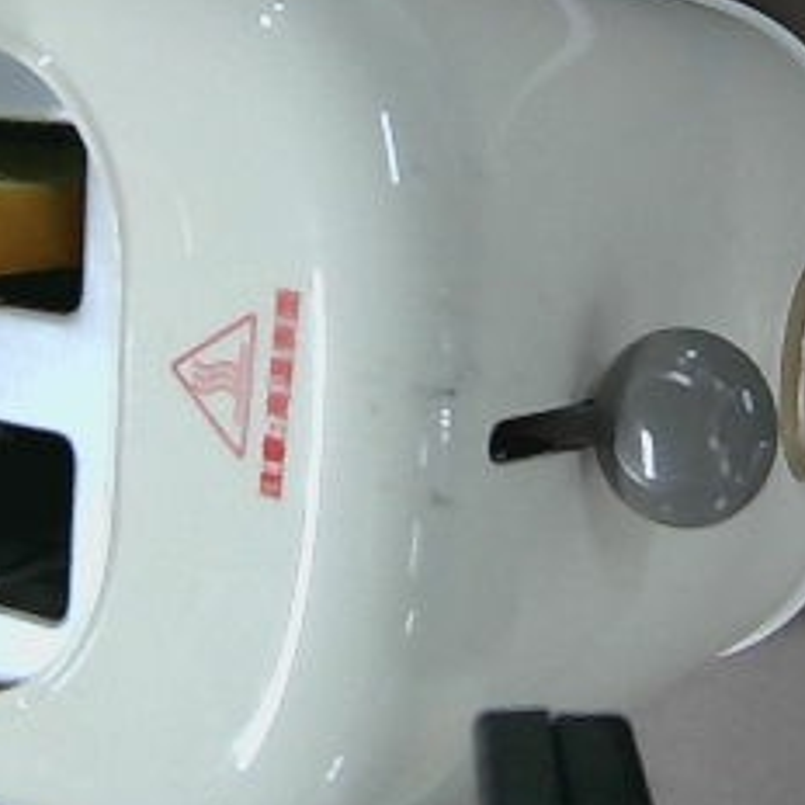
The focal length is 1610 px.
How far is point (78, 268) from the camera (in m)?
0.239
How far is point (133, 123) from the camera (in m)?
0.201
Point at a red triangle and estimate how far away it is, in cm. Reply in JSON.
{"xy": [227, 376], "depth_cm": 19.4}
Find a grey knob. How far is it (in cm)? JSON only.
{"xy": [699, 431], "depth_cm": 19.2}
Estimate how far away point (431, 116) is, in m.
0.193
